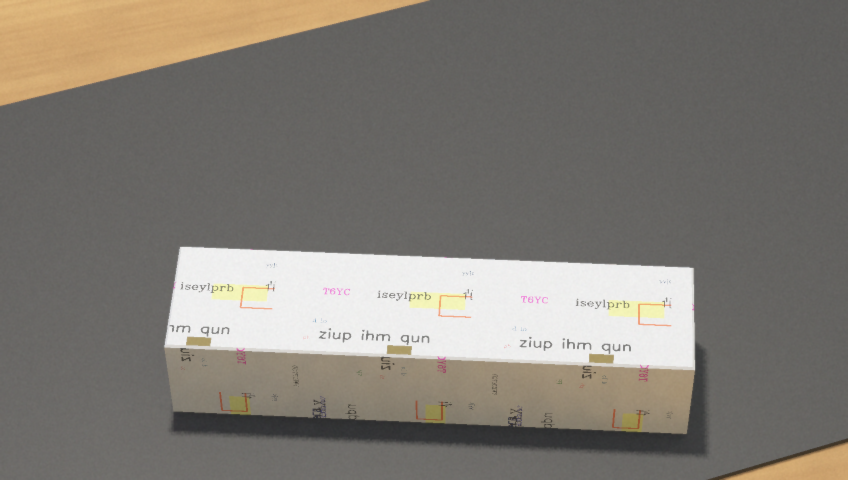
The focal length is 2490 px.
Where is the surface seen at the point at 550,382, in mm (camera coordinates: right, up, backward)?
(45, -50, -882)

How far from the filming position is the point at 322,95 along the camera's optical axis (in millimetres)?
1010

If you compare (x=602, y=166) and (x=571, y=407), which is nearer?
(x=571, y=407)

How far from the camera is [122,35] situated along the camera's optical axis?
1035 millimetres

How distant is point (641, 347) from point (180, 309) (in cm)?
16.4

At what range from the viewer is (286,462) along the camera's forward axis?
89.5 centimetres

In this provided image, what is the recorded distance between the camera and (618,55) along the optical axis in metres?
1.02

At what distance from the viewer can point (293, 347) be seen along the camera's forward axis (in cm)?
87.8

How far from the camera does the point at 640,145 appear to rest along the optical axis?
99.1 cm

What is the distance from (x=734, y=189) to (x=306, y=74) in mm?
181

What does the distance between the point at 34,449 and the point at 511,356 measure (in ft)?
0.58

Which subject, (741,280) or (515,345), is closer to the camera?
(515,345)

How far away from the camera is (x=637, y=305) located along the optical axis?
88.9 centimetres

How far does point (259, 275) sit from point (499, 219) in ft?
0.37

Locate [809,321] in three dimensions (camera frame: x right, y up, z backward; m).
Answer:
(0.144, -0.031, -0.934)

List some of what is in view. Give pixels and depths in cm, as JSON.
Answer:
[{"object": "box", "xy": [432, 340], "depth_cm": 88.0}]

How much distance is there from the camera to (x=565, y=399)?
2.918 ft

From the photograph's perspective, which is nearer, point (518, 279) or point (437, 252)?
point (518, 279)
